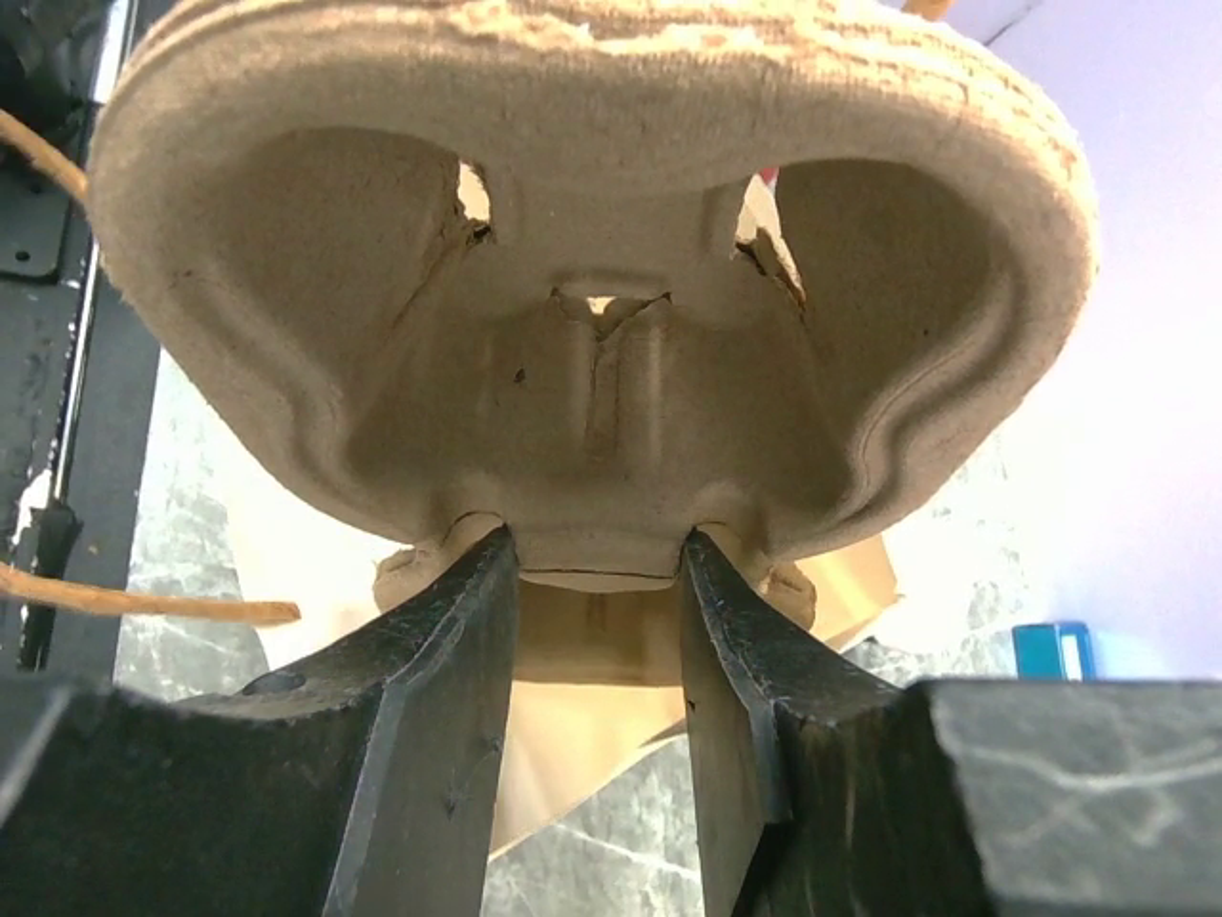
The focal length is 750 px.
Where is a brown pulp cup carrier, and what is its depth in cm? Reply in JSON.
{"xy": [596, 371], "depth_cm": 14.2}
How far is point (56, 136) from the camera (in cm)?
41.1
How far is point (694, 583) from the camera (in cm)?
11.3
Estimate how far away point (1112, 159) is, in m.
0.654
